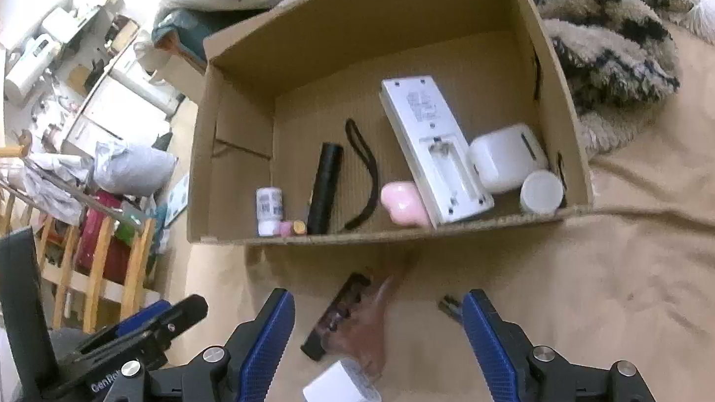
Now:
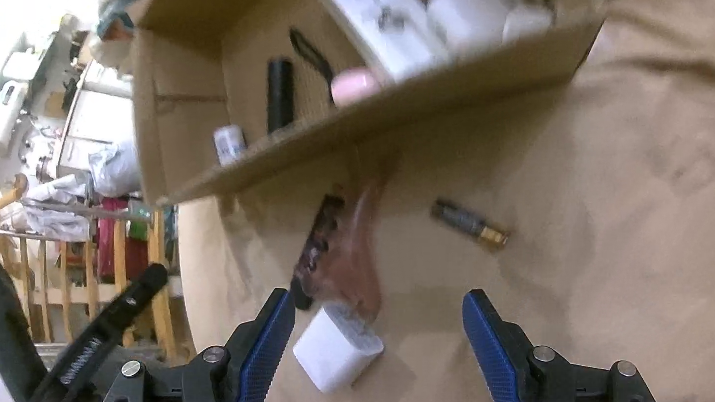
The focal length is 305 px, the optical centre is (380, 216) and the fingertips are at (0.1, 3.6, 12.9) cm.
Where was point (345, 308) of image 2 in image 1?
[356, 365]
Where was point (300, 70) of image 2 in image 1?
[349, 157]
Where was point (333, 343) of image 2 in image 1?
[342, 390]
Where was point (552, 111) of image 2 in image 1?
[542, 244]
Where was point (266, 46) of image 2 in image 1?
[321, 124]
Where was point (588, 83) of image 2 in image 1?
[573, 226]
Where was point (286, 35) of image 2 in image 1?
[342, 121]
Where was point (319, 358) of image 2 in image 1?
[327, 401]
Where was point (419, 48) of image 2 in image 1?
[456, 176]
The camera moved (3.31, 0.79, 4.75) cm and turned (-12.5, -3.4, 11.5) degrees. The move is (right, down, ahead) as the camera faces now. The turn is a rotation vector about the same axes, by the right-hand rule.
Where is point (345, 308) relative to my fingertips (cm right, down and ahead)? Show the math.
Match in image 1: (356, 365)
Lens distortion: small
Without the rotation = (356, 365) rotated by (12.5, 3.4, -11.5) degrees = (397, 290)
Parallax in x = 397 - 345 = 52 px
Pixels from centre = 397 - 380 = 17 px
Depth = (focal length * move right - pixels from centre * move ahead) / parallax = (305 * 3.31 - 17 * 4.75) / 52 = (1009.55 - 80.75) / 52 = 928.8 / 52 = 17.9 cm
Right of the camera: about -2.2 cm
Down from the camera: about 5.6 cm
From the fingertips = (right, down, depth) - fingertips = (-2.2, 5.6, 17.9) - (0.1, 3.6, 12.9) = (-2.3, 2.0, 5.0) cm
Between the fingers? no
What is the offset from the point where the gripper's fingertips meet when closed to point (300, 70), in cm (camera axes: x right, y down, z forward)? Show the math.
Match in image 1: (349, 157)
Lens distortion: too large to triangulate
Estimated depth: about 21.0 cm
Right of the camera: about -6.2 cm
Down from the camera: about -11.3 cm
From the fingertips = (right, down, depth) - fingertips = (-6.2, -11.3, 21.0) - (0.1, 3.6, 12.9) = (-6.3, -14.9, 8.1) cm
Between the fingers? no
